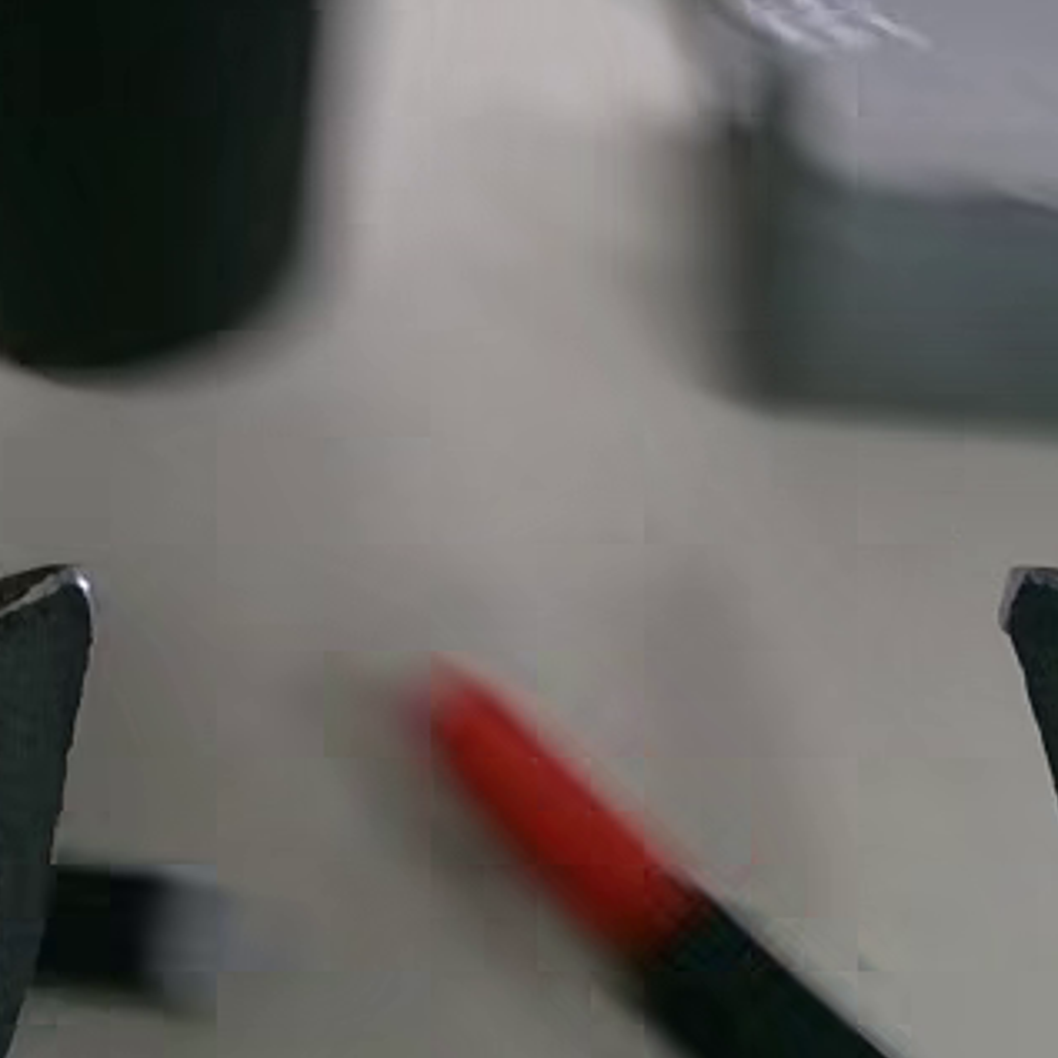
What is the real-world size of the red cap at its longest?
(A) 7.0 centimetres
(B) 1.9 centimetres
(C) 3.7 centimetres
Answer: (C)
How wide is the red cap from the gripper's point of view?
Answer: 1.0 centimetres
